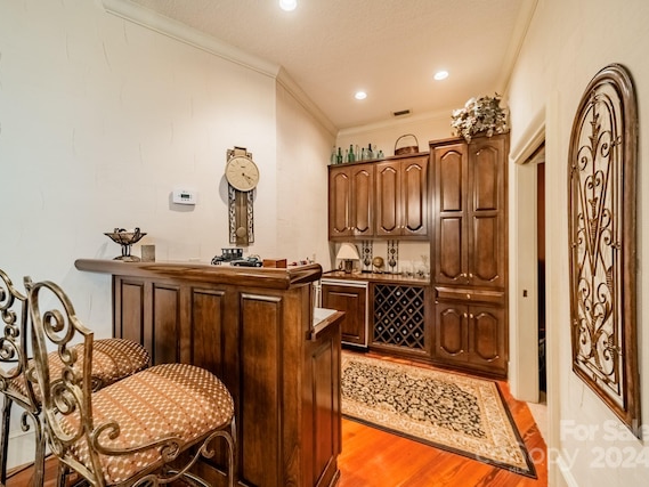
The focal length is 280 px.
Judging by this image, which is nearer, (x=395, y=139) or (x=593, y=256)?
(x=593, y=256)

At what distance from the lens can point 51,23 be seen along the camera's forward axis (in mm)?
1663

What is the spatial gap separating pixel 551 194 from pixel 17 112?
301cm

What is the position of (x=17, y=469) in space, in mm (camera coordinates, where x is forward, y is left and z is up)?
(1515, 1722, -1265)

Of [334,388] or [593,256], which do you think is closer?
[593,256]

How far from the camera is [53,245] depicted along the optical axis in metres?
1.66

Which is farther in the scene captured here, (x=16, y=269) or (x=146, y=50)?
(x=146, y=50)

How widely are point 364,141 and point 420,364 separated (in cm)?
308

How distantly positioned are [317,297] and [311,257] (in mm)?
526

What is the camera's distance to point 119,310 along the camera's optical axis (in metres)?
1.78

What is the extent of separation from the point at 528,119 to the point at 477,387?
2276 mm

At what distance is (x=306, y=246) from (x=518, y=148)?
88.8 inches

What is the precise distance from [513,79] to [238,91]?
2.47 metres

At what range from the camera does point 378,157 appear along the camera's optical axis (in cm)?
387

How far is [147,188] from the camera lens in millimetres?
2058

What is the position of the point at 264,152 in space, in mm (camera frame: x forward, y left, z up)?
(2751, 599, 890)

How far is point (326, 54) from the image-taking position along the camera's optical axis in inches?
102

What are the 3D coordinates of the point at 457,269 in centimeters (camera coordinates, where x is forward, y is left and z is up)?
(301, -137, -27)

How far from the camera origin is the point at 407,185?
11.6 ft

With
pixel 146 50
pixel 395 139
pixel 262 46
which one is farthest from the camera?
pixel 395 139

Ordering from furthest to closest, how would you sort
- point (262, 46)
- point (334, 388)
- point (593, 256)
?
1. point (262, 46)
2. point (334, 388)
3. point (593, 256)

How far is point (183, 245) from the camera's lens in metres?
2.25

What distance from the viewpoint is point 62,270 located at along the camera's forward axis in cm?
169
